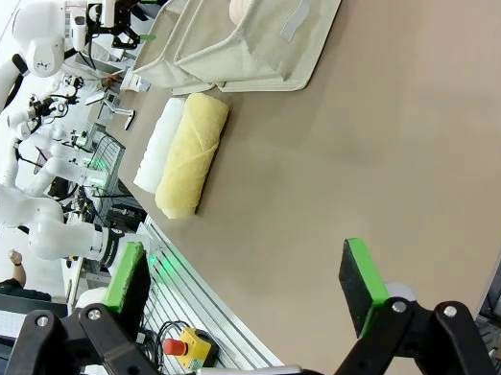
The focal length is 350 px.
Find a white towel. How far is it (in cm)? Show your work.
Pixel: (159, 144)
Edge pixels: (143, 189), (178, 98)
Apparent size = sqrt((178 - 143)^2 + (189 - 98)^2) = 97 px
Real size ≈ 20.4 cm
Depth = focal length * real size / apparent size = 350 * 20.4 / 97 = 73.6 cm
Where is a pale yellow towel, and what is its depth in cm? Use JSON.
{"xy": [189, 154], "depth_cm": 58.9}
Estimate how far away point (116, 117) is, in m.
2.593
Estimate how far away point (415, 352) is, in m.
0.093
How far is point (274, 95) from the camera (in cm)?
53.8
